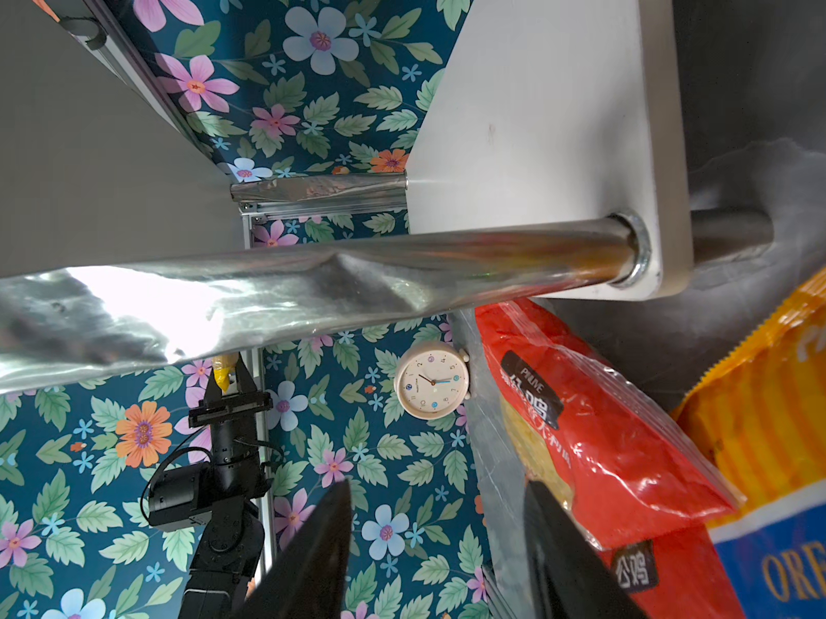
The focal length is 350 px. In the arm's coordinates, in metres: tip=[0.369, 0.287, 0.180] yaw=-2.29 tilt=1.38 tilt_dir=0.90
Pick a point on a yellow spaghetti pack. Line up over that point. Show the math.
Yellow spaghetti pack: at (795, 413)
Going straight down, the gripper lands at: (776, 424)
Error right in the picture ≈ 0.003 m
Error up in the picture ≈ 0.008 m
Picture right, in the arm's axes = (cos(yaw), sin(yaw)) = (cos(-2.29), sin(-2.29)) = (-0.659, -0.752)
Picture up, in the arm's axes = (-sin(yaw), cos(yaw)) = (0.752, -0.659)
Move = error right × picture right + error up × picture up = 0.003 × (-0.659, -0.752) + 0.008 × (0.752, -0.659) = (0.004, -0.008) m
Target = tip + move = (0.369, 0.287) + (0.004, -0.008) = (0.373, 0.279) m
Length of the move = √(0.004² + (-0.008)²) = 0.009 m
Lined up before the move (within 0.02 m)? 0.009 < 0.02, so yes
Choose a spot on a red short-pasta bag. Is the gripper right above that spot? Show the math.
Red short-pasta bag: at (647, 486)
Going straight down, the gripper lands at: (776, 424)
Error right in the picture ≈ -0.021 m
Error up in the picture ≈ -0.057 m
Picture right, in the arm's axes = (cos(yaw), sin(yaw)) = (cos(-2.29), sin(-2.29)) = (-0.659, -0.752)
Picture up, in the arm's axes = (-sin(yaw), cos(yaw)) = (0.752, -0.659)
Move = error right × picture right + error up × picture up = -0.021 × (-0.659, -0.752) + (-0.057) × (0.752, -0.659) = (-0.029, 0.053) m
Target = tip + move = (0.369, 0.287) + (-0.029, 0.053) = (0.340, 0.340) m
Length of the move = √((-0.029)² + 0.053²) = 0.060 m
Lined up (within 0.02 m)? 0.060 ≥ 0.02, so no
